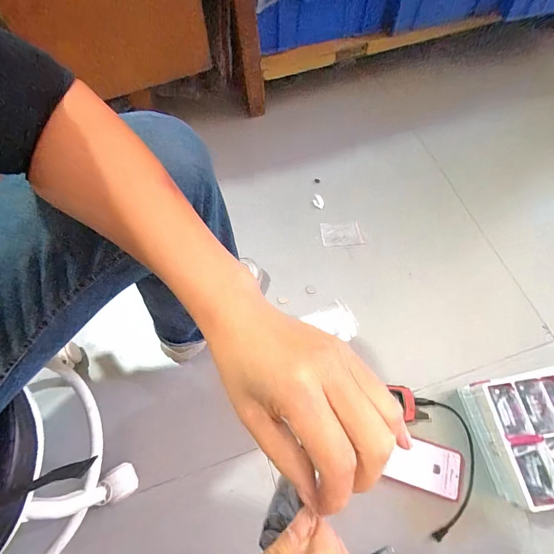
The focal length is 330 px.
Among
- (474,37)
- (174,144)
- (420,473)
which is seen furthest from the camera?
(474,37)

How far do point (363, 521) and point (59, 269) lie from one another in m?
0.587

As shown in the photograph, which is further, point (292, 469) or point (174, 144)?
point (174, 144)

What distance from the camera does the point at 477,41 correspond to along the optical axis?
896 mm

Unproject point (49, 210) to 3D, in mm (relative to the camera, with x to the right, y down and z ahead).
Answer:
(-188, -55, 272)

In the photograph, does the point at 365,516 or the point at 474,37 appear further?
the point at 474,37

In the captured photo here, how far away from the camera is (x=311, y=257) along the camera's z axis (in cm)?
77.7

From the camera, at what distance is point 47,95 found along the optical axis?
20.7 cm

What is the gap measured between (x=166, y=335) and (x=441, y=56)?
103.3cm

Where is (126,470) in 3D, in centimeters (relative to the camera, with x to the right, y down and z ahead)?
(-24.6, 31.8, 54.2)

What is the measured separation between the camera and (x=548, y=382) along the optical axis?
0.527 metres

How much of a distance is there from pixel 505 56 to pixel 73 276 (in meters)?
1.208

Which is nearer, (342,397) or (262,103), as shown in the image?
(342,397)

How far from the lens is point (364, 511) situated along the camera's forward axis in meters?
0.550

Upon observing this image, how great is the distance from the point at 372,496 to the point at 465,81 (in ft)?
3.710

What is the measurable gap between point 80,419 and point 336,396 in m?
0.630

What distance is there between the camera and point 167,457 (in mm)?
575

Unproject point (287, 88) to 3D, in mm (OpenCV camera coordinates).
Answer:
(28, -509, 893)

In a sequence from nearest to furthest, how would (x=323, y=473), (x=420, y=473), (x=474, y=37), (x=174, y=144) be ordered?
1. (x=323, y=473)
2. (x=174, y=144)
3. (x=420, y=473)
4. (x=474, y=37)

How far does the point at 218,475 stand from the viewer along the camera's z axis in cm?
56.0

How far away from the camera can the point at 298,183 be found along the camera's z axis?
80.5 centimetres

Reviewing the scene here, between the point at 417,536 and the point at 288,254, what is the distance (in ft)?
1.853

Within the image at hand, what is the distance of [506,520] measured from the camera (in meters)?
0.525
